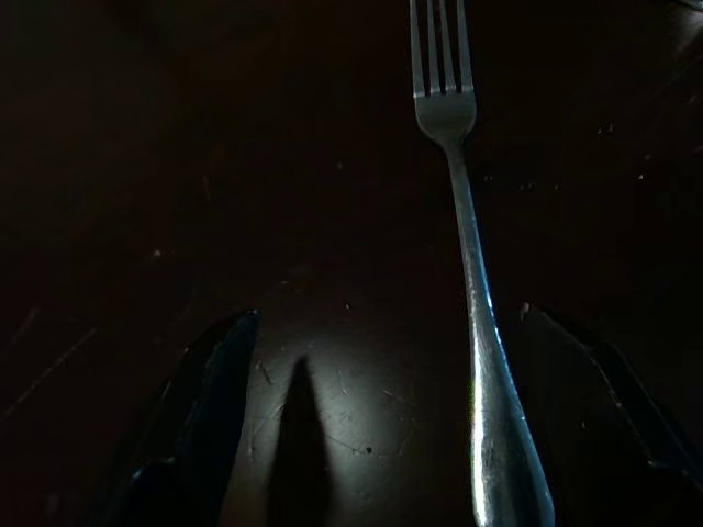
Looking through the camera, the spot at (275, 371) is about 12.8 cm away.
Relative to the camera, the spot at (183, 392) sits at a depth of 7.2 cm.
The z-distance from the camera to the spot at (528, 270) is 12.6 cm.
